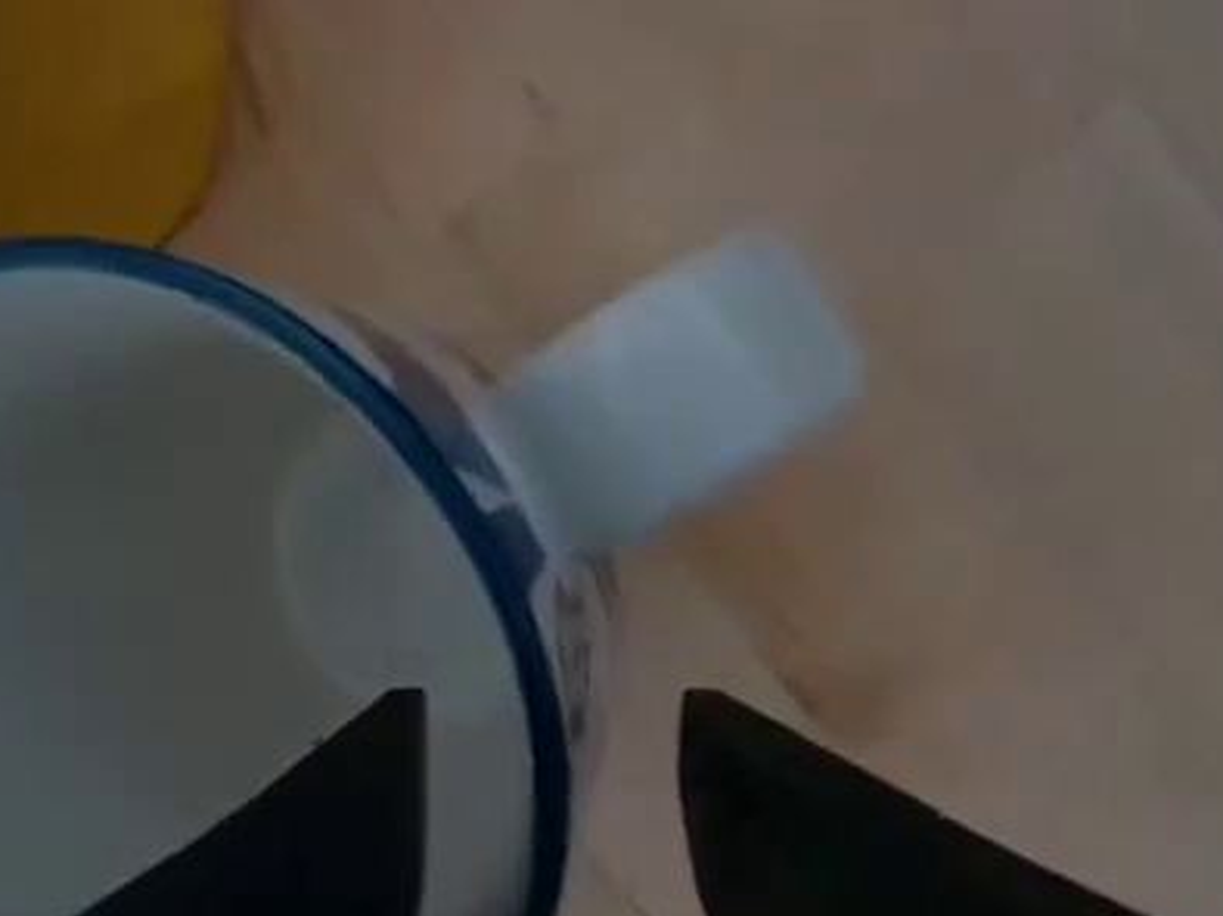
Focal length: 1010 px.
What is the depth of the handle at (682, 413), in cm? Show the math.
Real span ~ 1.6 cm
Endpoints: (616, 302), (726, 486)
Span in the image = sqrt((726 - 616)**2 + (486 - 302)**2) = 214 px
Distance = focal length * real span / span in the image = 1010 * 1.6 / 214 = 7.6 cm
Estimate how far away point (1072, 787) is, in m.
0.162
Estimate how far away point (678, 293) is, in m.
0.076
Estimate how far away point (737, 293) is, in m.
0.077
